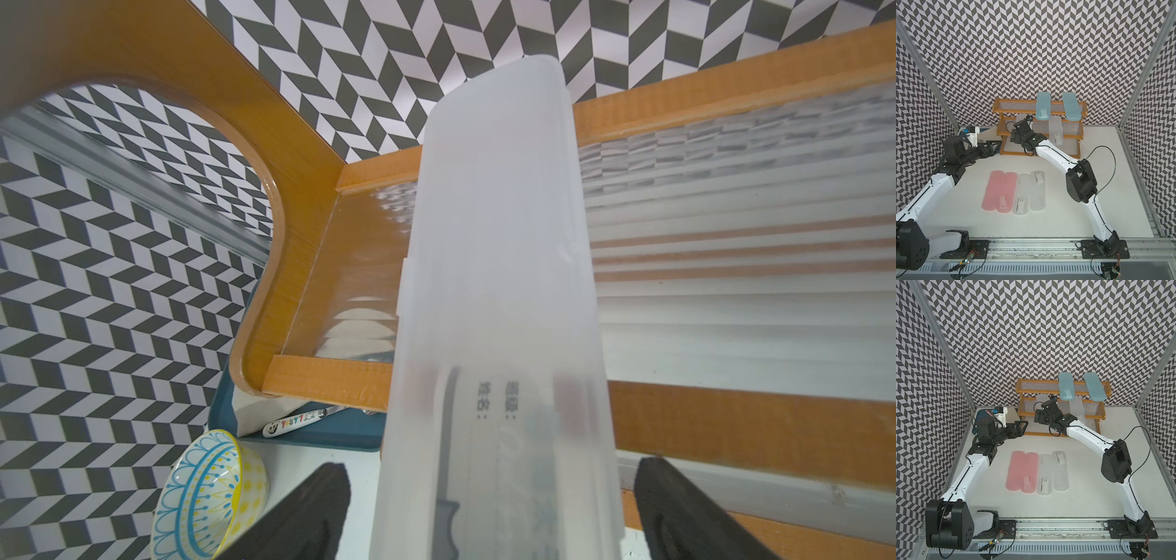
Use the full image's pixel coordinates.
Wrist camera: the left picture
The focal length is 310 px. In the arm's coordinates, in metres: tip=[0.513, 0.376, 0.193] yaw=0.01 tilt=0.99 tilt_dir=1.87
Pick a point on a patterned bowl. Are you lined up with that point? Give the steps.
Patterned bowl: pixel (208, 494)
Where the gripper would land, going straight down: (491, 468)
Error right in the image ~ -0.385 m
Error up in the image ~ -0.035 m
Image right, in the arm's axes = (cos(yaw), sin(yaw)) = (cos(0.01), sin(0.01)) = (1.000, 0.010)
Image up, in the arm's axes = (-sin(yaw), cos(yaw)) = (-0.010, 1.000)
Move = error right * image right + error up * image up = -0.385 * (1.000, 0.010) + (-0.035) * (-0.010, 1.000) = (-0.385, -0.039) m
Goal = tip + move = (0.513, 0.376) + (-0.385, -0.039) = (0.128, 0.337) m
Length of the move = sqrt((-0.385)**2 + (-0.039)**2) = 0.387 m
Lined up (within 0.02 m)? 0.387 >= 0.02, so no
